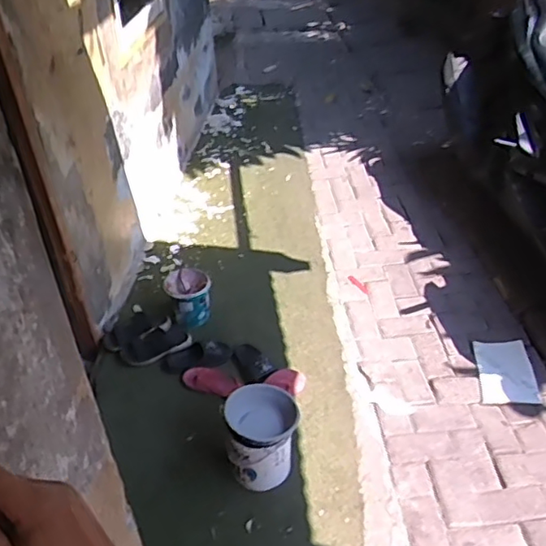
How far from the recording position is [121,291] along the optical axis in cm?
246.9

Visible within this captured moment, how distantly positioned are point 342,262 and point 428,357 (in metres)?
0.713

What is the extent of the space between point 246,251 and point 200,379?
814 mm

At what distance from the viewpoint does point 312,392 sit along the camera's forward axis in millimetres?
1995

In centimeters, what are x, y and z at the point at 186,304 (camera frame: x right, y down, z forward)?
(-32.8, 11.8, 220.7)

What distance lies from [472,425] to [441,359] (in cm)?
35.9

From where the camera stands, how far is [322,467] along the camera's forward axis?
180.2 centimetres

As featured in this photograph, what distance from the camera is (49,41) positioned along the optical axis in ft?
6.051

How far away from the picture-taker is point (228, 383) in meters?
2.054

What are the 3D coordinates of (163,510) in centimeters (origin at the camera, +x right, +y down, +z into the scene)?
(-33.4, 72.6, 178.0)

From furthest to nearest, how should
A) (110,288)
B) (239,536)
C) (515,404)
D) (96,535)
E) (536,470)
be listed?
(110,288)
(515,404)
(536,470)
(239,536)
(96,535)

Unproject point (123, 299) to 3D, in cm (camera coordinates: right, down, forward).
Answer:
(-62.9, 11.1, 244.4)

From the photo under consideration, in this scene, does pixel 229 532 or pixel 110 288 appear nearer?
pixel 229 532

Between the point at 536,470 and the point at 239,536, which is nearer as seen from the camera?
the point at 239,536

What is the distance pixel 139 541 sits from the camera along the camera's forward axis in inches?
46.61

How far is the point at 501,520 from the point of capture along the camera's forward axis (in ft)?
5.714

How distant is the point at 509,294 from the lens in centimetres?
249.0

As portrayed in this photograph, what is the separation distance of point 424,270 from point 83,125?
63.67 inches

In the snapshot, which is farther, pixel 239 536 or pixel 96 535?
pixel 239 536

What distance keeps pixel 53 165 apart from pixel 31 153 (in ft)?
0.301

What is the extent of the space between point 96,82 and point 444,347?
67.22 inches

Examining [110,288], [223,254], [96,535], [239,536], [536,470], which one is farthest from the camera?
[223,254]

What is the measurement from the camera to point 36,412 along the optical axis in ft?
2.372
